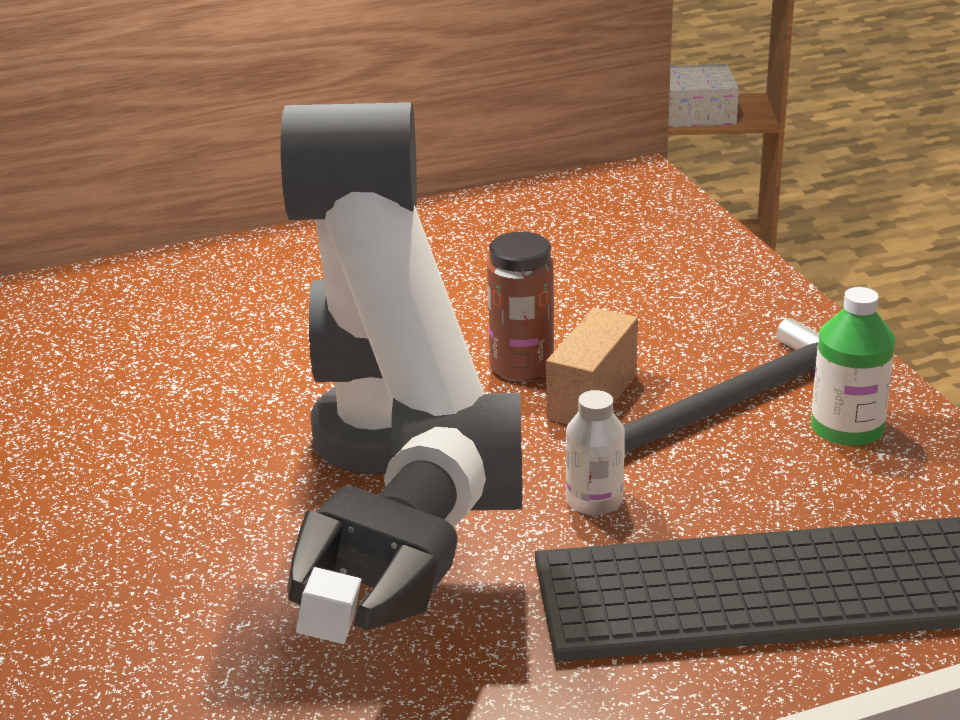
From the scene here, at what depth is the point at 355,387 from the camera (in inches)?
60.01

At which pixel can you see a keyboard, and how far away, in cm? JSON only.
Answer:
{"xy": [751, 588], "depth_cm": 136.2}

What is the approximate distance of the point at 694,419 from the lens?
62.59 inches

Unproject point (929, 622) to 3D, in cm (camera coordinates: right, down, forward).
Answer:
(36.2, 21.1, 133.1)

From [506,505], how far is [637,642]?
151 millimetres

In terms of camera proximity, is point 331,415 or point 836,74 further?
point 836,74

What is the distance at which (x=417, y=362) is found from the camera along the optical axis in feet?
4.345

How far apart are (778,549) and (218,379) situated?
0.614 metres

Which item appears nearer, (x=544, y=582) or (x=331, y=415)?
(x=544, y=582)

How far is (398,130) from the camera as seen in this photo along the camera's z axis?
1322 mm

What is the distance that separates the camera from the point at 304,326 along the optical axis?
1783 mm

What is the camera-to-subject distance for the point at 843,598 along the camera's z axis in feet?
4.423

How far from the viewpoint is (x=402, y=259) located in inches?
52.33

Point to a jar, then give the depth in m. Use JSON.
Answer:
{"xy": [520, 305], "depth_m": 1.623}

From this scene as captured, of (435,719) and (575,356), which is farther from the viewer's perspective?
(575,356)

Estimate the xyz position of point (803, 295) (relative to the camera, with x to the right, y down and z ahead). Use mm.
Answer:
(355, -71, 1813)

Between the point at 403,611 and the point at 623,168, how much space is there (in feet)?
3.497

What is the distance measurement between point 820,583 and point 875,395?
0.808ft

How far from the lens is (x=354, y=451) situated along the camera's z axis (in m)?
1.530
